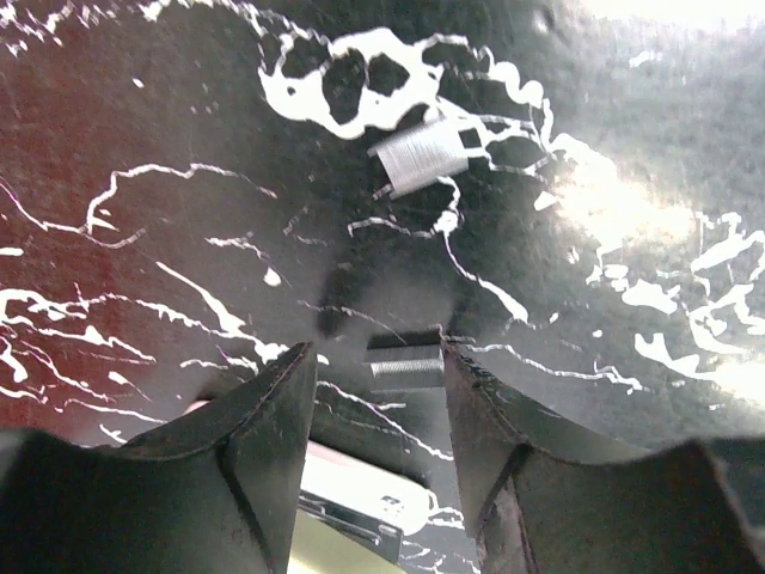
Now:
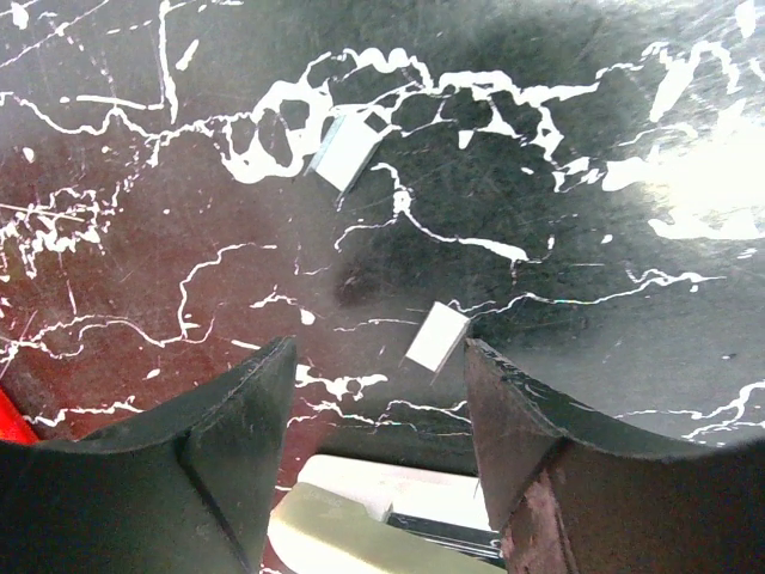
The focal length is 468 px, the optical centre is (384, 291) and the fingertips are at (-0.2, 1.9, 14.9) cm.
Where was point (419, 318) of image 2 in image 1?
[396, 326]
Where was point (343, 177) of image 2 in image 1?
[401, 170]
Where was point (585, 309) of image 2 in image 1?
[544, 374]
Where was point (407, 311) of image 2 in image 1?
[387, 315]
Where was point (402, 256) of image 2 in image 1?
[414, 268]
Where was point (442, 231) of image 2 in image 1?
[468, 266]
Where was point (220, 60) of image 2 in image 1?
out of view
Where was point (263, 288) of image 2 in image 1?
[232, 228]
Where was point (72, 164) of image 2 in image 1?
out of view
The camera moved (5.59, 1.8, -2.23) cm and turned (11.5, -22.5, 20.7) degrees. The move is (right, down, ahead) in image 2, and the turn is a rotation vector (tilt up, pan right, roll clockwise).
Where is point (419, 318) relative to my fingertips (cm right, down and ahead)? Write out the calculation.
Match in image 1: (396, 326)
Lens distortion: small
Without the rotation = (396, 326) rotated by (-11.5, 22.5, -20.7) degrees = (625, 387)
Disparity in x = 625 − 419 = 206 px
Pixels from centre = 625 − 384 = 241 px
Depth = (focal length × move right − pixels from centre × move ahead) ÷ disparity = (468 × 5.59 − 241 × (-2.23)) ÷ 206 = (2616.12 − (-537.43)) ÷ 206 = 3153.55 ÷ 206 = 15.3 cm
Right of the camera = (x − centre x) × depth ÷ focal length = (419 − 384) × 15.3 ÷ 468 = 1.1 cm
Down from the camera = (y − centre y) × depth ÷ focal length = (318 − 291) × 15.3 ÷ 468 = 0.9 cm
From the fingertips = (right, down, depth) − fingertips = (1.1, 0.9, 15.3) − (-0.2, 1.9, 14.9) = (1.3, -1.0, 0.4) cm
Is that point where the fingertips would close? maybe
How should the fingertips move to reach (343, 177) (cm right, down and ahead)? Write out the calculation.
Match in image 1: (401, 170)
Lens distortion: small
Without the rotation = (401, 170) rotated by (-11.5, 22.5, -20.7) degrees = (559, 228)
Disparity in x = 559 − 343 = 216 px
Pixels from centre = 559 − 384 = 175 px
Depth = (focal length × move right − pixels from centre × move ahead) ÷ disparity = (468 × 5.59 − 175 × (-2.23)) ÷ 216 = (2616.12 − (-390.25)) ÷ 216 = 3006.37 ÷ 216 = 13.9 cm
Right of the camera = (x − centre x) × depth ÷ focal length = (343 − 384) × 13.9 ÷ 468 = -1.2 cm
Down from the camera = (y − centre y) × depth ÷ focal length = (177 − 291) × 13.9 ÷ 468 = -3.4 cm
From the fingertips = (right, down, depth) − fingertips = (-1.2, -3.4, 13.9) − (-0.2, 1.9, 14.9) = (-1.0, -5.3, -1.0) cm
Is that point where the fingertips would close? no
